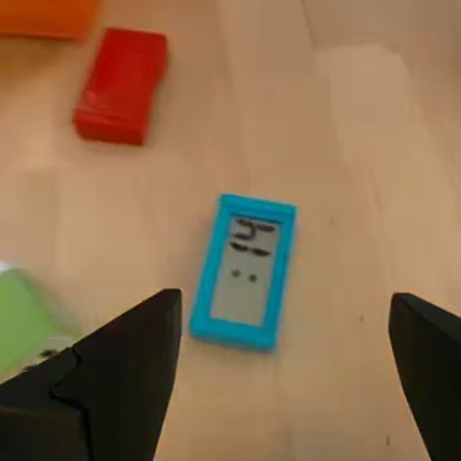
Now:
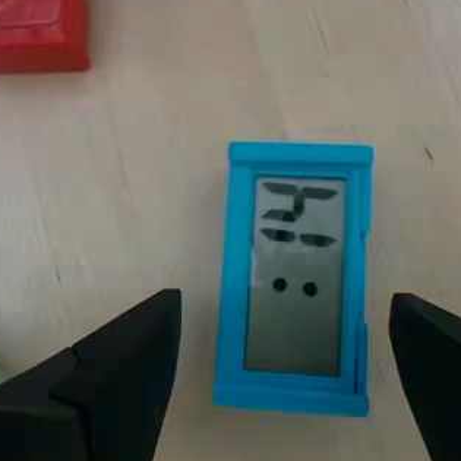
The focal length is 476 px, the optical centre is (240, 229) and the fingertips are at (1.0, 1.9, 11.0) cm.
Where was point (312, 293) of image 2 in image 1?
[253, 280]
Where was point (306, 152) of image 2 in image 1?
[261, 204]
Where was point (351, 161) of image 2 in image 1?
[285, 212]
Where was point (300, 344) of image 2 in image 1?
[242, 307]
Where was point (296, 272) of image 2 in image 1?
[246, 268]
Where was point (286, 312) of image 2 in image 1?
[236, 289]
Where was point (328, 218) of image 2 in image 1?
[268, 242]
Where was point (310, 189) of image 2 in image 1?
[260, 225]
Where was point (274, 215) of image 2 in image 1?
[239, 236]
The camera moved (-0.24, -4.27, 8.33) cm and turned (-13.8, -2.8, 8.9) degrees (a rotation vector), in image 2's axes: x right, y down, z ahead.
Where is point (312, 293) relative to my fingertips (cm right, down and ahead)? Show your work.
In image 1: (253, 280)
Lens distortion: small
With the camera's turn undone = (253, 280) rotated by (13.8, 2.8, -8.9) degrees = (275, 161)
Shift in y = 161 − 293 = -132 px
Pixels from centre = 161 − 229 = -68 px
Depth = (focal length × move down − pixels from centre × move ahead) ÷ shift = (476 × (-4.27) − (-68) × 8.33) ÷ (-132) = (-2032.52 − (-566.44)) ÷ (-132) = -1466.08 ÷ (-132) = 11.1 cm
Right of the camera = (x − centre x) × depth ÷ focal length = (312 − 240) × 11.1 ÷ 476 = 1.7 cm
Down from the camera = (y − centre y) × depth ÷ focal length = (293 − 229) × 11.1 ÷ 476 = 1.5 cm
From the fingertips = (right, down, depth) − fingertips = (1.7, 1.5, 11.1) − (1.0, 1.9, 11.0) = (0.7, -0.4, 0.1) cm
Is that point where the fingertips would close? yes
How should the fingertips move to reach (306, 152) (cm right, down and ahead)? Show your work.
In image 1: (261, 204)
Lens distortion: small
With the camera's turn undone = (261, 204) rotated by (13.8, 2.8, -8.9) degrees = (272, 80)
Shift in y = 80 − 152 = -72 px
Pixels from centre = 80 − 229 = -149 px
Depth = (focal length × move down − pixels from centre × move ahead) ÷ shift = (476 × (-4.27) − (-149) × 8.33) ÷ (-72) = (-2032.52 − (-1241.17)) ÷ (-72) = -791.35 ÷ (-72) = 11.0 cm
Right of the camera = (x − centre x) × depth ÷ focal length = (306 − 240) × 11.0 ÷ 476 = 1.5 cm
Down from the camera = (y − centre y) × depth ÷ focal length = (152 − 229) × 11.0 ÷ 476 = -1.8 cm
From the fingertips = (right, down, depth) − fingertips = (1.5, -1.8, 11.0) − (1.0, 1.9, 11.0) = (0.5, -3.7, 0.0) cm
Is that point where the fingertips would close? no
